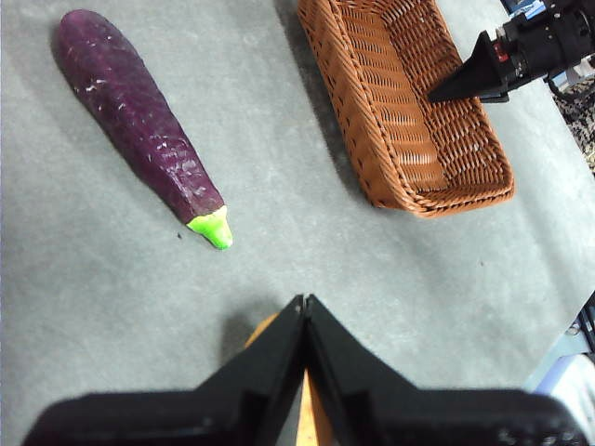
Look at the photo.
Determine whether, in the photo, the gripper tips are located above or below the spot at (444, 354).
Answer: above
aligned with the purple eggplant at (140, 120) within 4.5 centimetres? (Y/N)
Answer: N
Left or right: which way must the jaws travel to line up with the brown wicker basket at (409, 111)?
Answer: right
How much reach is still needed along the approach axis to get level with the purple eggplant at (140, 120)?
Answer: 14 centimetres
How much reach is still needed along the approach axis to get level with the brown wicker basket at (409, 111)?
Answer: 38 centimetres
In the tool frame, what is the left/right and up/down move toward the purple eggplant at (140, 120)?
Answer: 10 centimetres to the left, 4 centimetres up
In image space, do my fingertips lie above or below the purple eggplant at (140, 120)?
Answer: below
